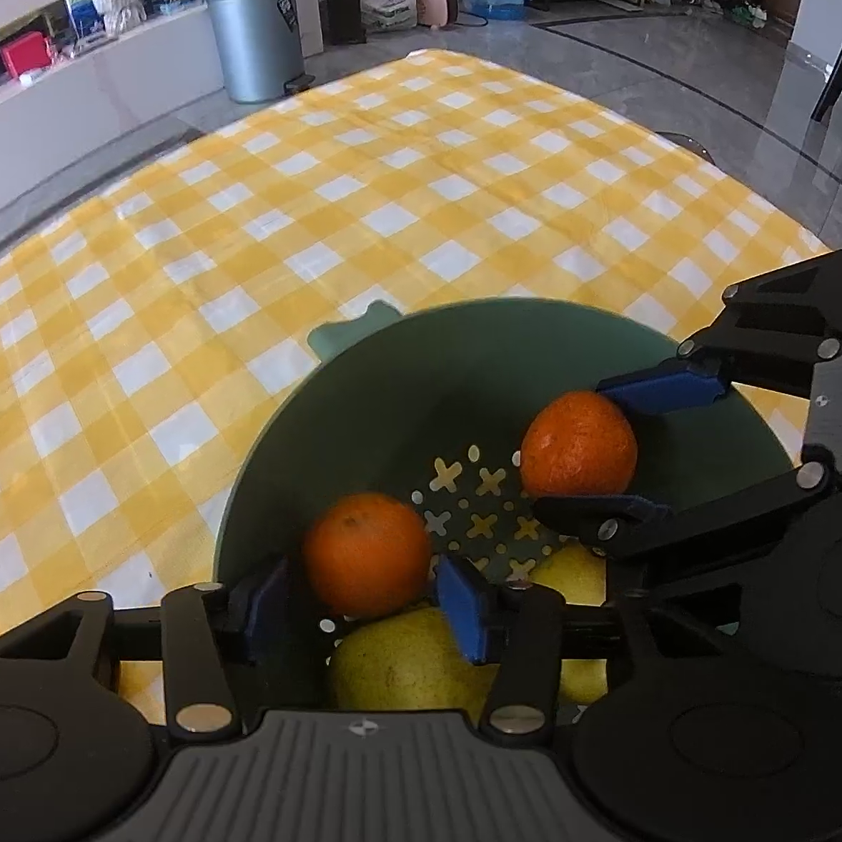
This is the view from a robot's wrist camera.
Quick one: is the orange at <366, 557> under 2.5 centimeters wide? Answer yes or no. No
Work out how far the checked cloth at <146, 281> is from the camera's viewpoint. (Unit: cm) 32.5 centimeters
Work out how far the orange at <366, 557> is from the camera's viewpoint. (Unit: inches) 5.5 inches
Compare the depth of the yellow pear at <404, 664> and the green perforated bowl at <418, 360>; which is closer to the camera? The yellow pear
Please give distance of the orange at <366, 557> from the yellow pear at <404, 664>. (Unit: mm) 36 millimeters
